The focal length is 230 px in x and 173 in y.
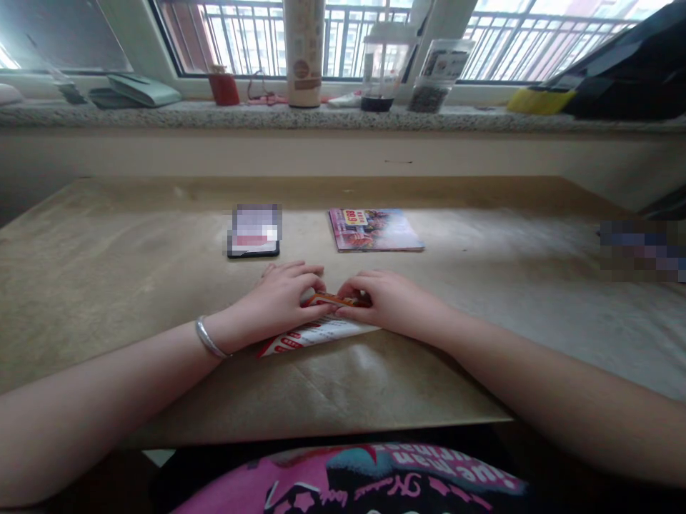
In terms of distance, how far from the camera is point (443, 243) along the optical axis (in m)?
0.407

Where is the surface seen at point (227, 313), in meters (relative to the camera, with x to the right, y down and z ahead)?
(-0.108, 0.070, 0.200)

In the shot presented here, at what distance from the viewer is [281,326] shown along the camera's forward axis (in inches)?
8.76

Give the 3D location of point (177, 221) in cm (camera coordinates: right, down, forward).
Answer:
(-29.0, -8.4, 36.9)

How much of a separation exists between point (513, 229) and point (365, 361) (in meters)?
0.408

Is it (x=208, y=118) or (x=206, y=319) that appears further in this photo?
(x=208, y=118)

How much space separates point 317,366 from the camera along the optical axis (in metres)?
0.231

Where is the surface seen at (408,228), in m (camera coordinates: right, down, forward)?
(0.113, -0.067, 0.425)

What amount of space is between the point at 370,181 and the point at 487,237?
11.88 inches

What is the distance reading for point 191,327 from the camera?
0.619ft

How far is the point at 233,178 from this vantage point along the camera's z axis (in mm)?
519

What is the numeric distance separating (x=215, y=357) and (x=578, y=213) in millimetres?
699

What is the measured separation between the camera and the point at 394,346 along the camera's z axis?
257 mm

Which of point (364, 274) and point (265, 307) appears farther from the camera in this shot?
point (364, 274)

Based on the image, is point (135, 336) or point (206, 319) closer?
point (206, 319)

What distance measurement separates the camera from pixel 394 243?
391mm

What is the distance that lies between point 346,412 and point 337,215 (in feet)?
1.216

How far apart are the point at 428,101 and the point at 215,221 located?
1.585ft

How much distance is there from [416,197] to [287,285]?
40.8 centimetres

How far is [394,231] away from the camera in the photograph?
0.415m

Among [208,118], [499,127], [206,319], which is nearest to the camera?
[206,319]

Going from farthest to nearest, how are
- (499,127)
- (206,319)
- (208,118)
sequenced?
1. (499,127)
2. (208,118)
3. (206,319)

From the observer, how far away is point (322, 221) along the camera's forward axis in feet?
1.368
